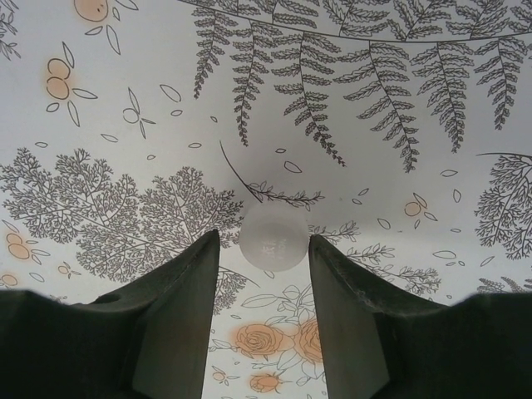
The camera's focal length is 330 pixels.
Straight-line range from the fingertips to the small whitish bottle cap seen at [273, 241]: 0.8 cm.
